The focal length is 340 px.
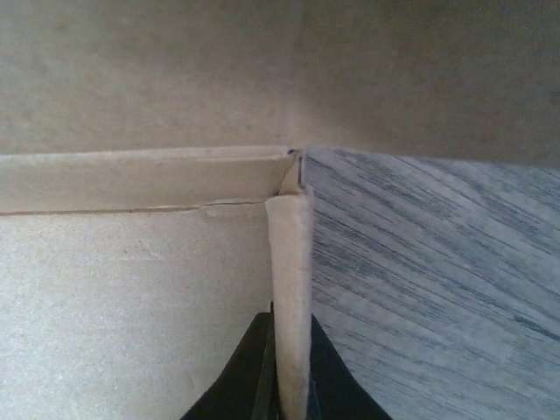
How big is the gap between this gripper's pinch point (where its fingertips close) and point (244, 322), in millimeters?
14

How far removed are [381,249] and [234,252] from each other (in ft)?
0.15

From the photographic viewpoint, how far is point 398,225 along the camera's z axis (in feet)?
0.35

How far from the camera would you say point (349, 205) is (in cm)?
10.6

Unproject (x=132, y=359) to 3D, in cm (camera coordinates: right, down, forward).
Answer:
(-4.3, 4.5, 10.1)

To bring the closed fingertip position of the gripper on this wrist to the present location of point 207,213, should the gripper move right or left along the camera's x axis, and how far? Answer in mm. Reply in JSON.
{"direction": "left", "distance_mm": 23}

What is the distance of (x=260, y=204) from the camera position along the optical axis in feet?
0.34

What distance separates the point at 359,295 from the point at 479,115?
0.07 m

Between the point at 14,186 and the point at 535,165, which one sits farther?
the point at 535,165

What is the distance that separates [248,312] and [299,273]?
33 millimetres

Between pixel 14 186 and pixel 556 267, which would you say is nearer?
pixel 14 186

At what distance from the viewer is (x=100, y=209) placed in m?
0.10

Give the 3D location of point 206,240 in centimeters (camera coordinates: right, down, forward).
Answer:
(-2.1, 0.9, 10.2)

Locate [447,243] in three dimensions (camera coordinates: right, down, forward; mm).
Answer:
(54, 11, 109)

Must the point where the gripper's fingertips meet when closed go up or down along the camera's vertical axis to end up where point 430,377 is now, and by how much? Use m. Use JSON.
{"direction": "down", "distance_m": 0.019}

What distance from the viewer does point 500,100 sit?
11.0 cm

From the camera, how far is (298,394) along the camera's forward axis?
68mm

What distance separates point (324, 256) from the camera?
0.10 metres

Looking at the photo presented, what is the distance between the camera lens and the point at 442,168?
0.11 metres

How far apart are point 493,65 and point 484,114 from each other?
1.7 centimetres

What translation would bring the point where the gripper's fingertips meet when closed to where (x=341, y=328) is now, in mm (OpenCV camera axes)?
(18, 2, 10)

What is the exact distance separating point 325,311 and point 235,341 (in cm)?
2.9

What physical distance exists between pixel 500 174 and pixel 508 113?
0.066ft

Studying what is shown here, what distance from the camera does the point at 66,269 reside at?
99mm
